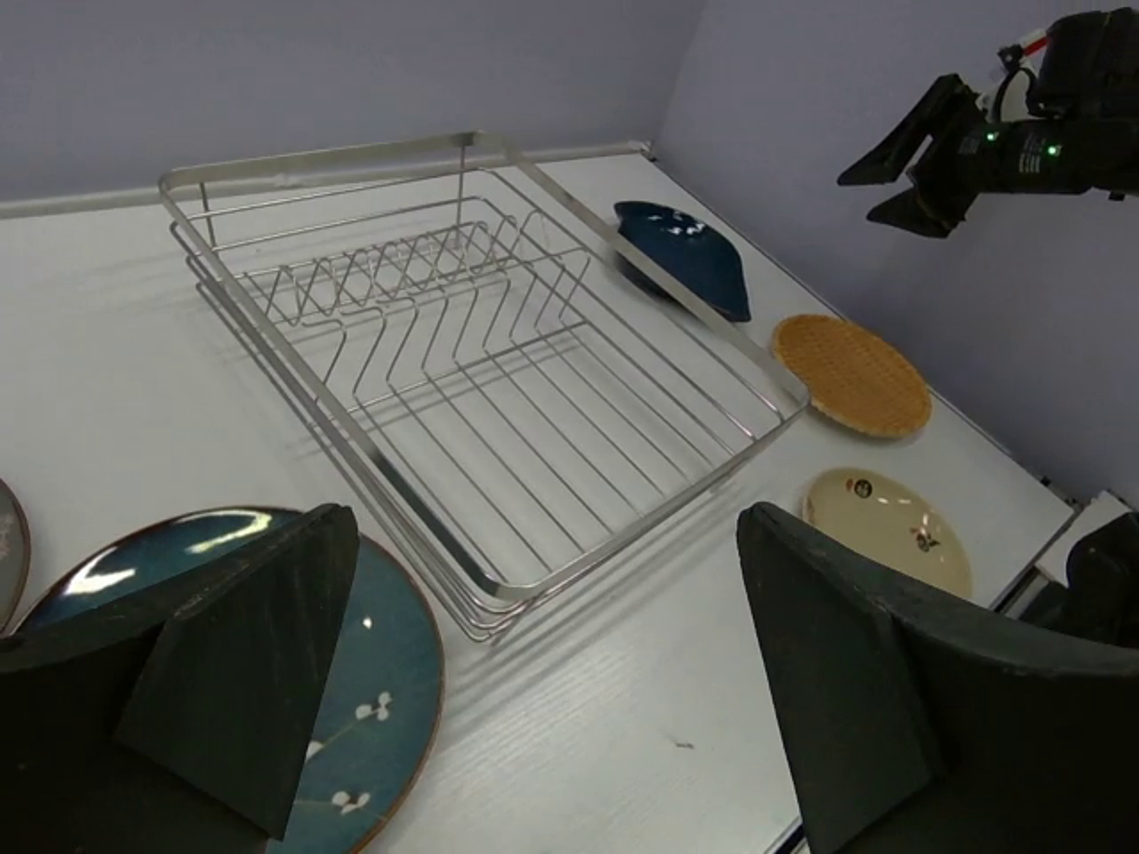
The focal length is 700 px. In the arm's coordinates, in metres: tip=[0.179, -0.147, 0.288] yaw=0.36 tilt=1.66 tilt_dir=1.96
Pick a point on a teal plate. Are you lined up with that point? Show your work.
Teal plate: at (374, 733)
Going straight down, the gripper lands at: (415, 851)
Error right in the picture: about -0.031 m
Error up in the picture: about 0.049 m
Picture right, in the arm's axes = (cos(yaw), sin(yaw)) = (cos(0.36), sin(0.36)) = (0.936, 0.352)
Picture up, in the arm's axes = (-sin(yaw), cos(yaw)) = (-0.352, 0.936)
Move = error right * picture right + error up * picture up = -0.031 * (0.936, 0.352) + 0.049 * (-0.352, 0.936) = (-0.046, 0.035) m
Goal = tip + move = (0.179, -0.147) + (-0.046, 0.035) = (0.133, -0.112) m
Length of the move = sqrt((-0.046)^2 + 0.035^2) = 0.058 m
Lined up (within 0.02 m)? 0.058 >= 0.02, so no
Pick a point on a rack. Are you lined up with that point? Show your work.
Rack: at (516, 408)
Going straight down, the gripper lands at: (415, 851)
Error right in the picture: about 0.031 m
Error up in the picture: about 0.324 m
Picture right, in the arm's axes = (cos(yaw), sin(yaw)) = (cos(0.36), sin(0.36)) = (0.936, 0.352)
Picture up, in the arm's axes = (-sin(yaw), cos(yaw)) = (-0.352, 0.936)
Move = error right * picture right + error up * picture up = 0.031 * (0.936, 0.352) + 0.324 * (-0.352, 0.936) = (-0.085, 0.314) m
Goal = tip + move = (0.179, -0.147) + (-0.085, 0.314) = (0.094, 0.167) m
Length of the move = sqrt((-0.085)^2 + 0.314^2) = 0.325 m
Lined up (within 0.02 m)? 0.325 >= 0.02, so no
